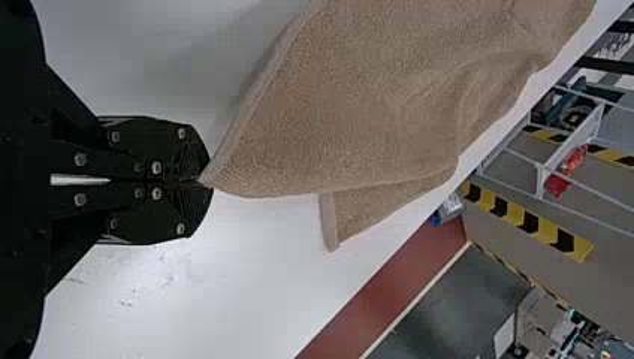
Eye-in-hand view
- Depth of the towel at 359,112 from the viewer? (in inches) Answer in JSON.
- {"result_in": 11.9}
- What's the z-distance of pixel 455,314 from the camera? (in inches) Answer in JSON.
- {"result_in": 142.1}
- From the camera, how far is pixel 272,105? (in inches) Answer in JSON.
- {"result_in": 10.1}
- camera to pixel 361,281 longer than camera to pixel 615,127? Answer in JSON.
- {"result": false}
